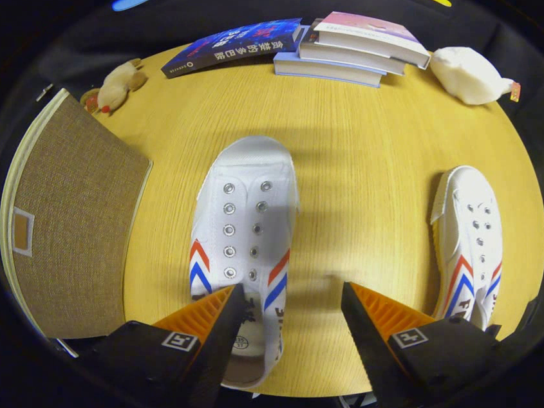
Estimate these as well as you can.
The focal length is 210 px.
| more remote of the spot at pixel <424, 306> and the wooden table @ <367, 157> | wooden table @ <367, 157> |
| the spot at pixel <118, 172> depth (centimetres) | 18 |
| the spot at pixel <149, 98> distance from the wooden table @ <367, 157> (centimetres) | 41 |
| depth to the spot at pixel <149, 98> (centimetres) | 32 |
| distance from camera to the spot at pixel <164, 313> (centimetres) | 17 |
